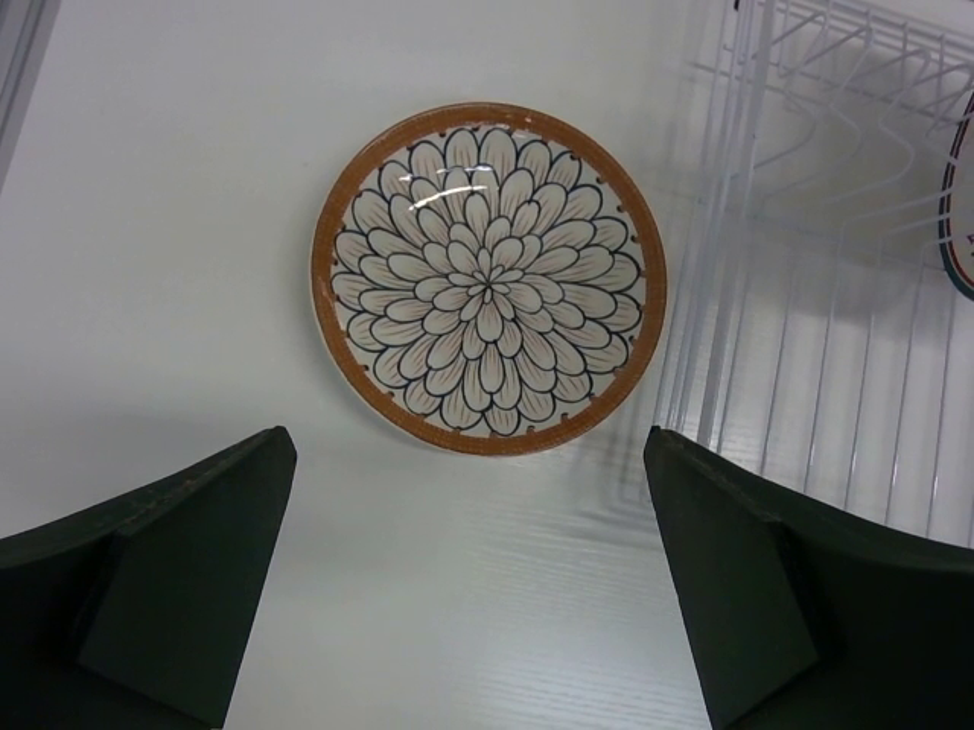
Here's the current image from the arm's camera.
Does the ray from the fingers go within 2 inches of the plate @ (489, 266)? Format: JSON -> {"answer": false}
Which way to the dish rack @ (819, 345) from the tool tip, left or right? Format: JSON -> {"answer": "right"}
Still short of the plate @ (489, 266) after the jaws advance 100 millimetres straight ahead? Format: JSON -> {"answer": true}
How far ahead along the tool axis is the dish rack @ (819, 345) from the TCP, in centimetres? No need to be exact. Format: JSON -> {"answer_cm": 19}
